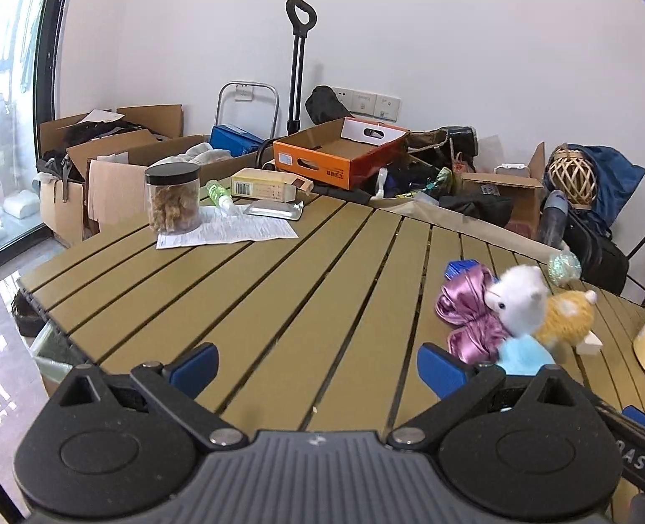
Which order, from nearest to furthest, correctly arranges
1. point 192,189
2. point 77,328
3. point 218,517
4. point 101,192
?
point 218,517, point 77,328, point 192,189, point 101,192

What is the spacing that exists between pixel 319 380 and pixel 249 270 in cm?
18.0

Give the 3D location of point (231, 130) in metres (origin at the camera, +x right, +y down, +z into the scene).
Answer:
(-0.367, -0.538, 1.152)

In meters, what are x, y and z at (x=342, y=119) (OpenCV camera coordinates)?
(0.064, -0.458, 0.930)

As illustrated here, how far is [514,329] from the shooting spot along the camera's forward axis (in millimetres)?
262

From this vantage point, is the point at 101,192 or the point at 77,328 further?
the point at 101,192

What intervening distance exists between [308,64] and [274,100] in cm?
20.8

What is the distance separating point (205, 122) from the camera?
1.273m

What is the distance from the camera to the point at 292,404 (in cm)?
22.0

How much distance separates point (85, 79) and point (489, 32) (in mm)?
1983

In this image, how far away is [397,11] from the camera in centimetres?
84.1

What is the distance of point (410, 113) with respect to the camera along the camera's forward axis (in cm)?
100.7

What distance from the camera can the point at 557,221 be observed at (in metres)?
0.614

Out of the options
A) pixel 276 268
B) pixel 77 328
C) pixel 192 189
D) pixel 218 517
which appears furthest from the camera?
pixel 192 189

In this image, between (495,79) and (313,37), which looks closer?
(495,79)

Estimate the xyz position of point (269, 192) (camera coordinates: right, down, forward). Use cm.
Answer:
(-9.9, -13.2, 57.2)

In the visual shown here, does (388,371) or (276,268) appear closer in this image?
(388,371)

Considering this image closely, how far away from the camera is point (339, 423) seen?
21.0cm

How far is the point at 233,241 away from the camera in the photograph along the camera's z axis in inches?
17.00

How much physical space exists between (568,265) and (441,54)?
0.867 meters

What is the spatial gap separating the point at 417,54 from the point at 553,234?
0.766 metres

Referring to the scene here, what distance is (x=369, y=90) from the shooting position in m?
1.018

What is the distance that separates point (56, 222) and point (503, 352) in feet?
5.238
